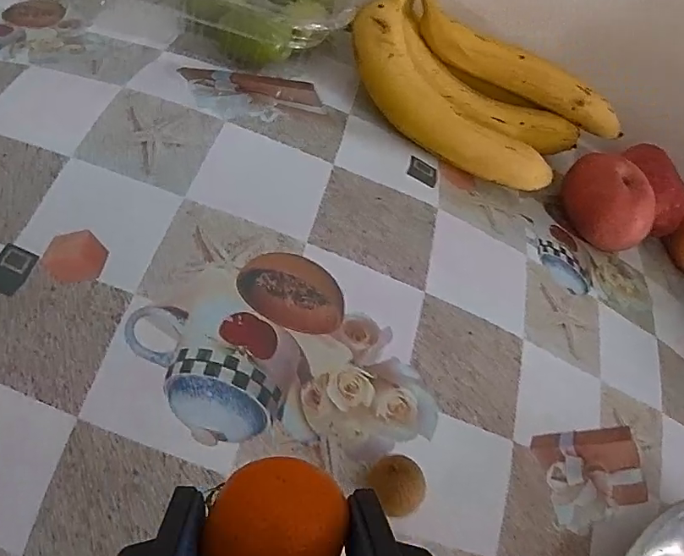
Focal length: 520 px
By my estimate, point (556, 474) is twenty-five centimetres from the camera.
Depth comparison of point (54, 69) and point (57, 215): the farther is point (54, 69).
Of point (584, 77) and point (85, 124), the more remote from the camera is point (584, 77).
Point (500, 187) is at a depth of thirty-six centimetres.
The range from the camera to point (363, 25) is thirty-two centimetres.
